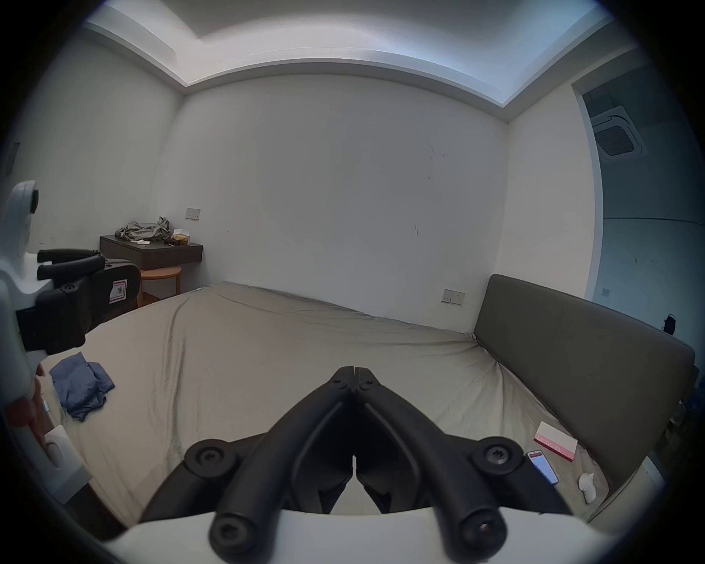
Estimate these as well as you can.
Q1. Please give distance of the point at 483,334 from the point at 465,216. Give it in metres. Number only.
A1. 0.857

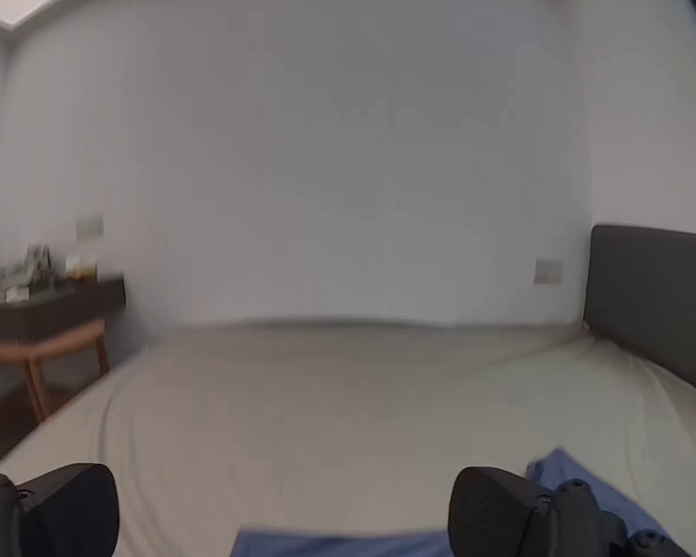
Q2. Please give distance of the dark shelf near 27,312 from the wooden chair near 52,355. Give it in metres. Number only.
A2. 0.195

